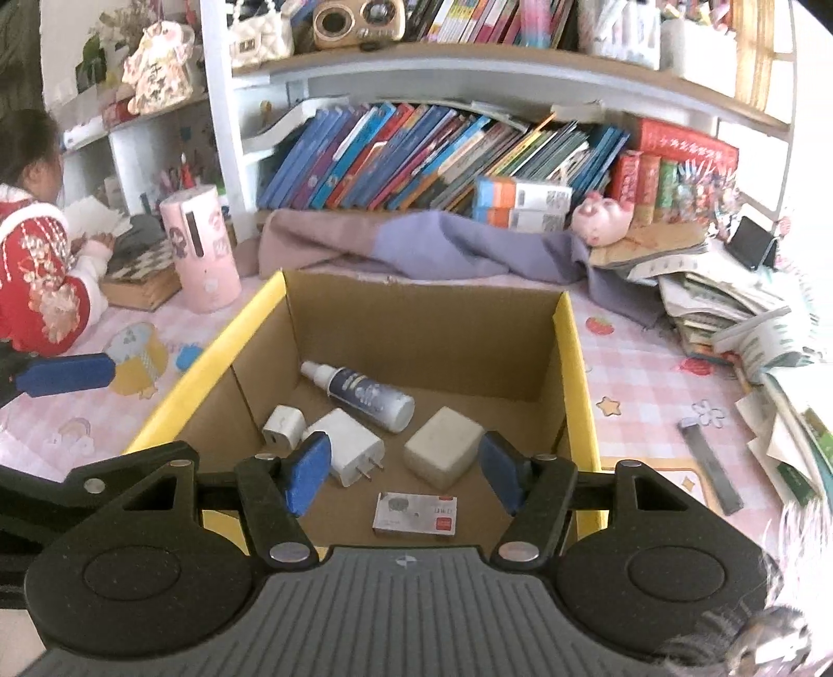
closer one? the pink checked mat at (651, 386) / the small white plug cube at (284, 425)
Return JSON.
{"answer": "small white plug cube"}
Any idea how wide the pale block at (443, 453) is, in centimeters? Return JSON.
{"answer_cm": 6.0}
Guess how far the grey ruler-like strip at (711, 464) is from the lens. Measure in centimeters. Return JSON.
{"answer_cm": 26.0}
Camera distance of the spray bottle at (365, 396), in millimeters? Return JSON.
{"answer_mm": 318}
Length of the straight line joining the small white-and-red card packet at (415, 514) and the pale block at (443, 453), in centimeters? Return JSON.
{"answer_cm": 4.9}
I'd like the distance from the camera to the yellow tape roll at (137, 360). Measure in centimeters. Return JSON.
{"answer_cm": 35.6}
